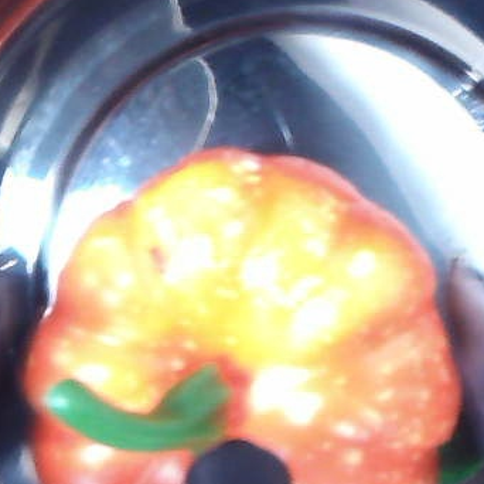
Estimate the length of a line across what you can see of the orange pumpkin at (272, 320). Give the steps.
True size ≈ 6.3 cm
Edge pixels: (43, 320), (442, 320)
Size in the image = 442 − 43 = 399 px
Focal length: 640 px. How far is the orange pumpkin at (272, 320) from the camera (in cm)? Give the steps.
Distance = focal length × true size / size in the image = 640 × 6.3 / 399 = 10.1 cm
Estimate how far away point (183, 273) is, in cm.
9.5
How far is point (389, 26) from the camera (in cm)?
16.3
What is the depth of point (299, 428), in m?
0.09
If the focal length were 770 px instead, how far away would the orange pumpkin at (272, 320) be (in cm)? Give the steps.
Distance = focal length × true size / size in the image = 770 × 6.3 / 399 = 12.2 cm
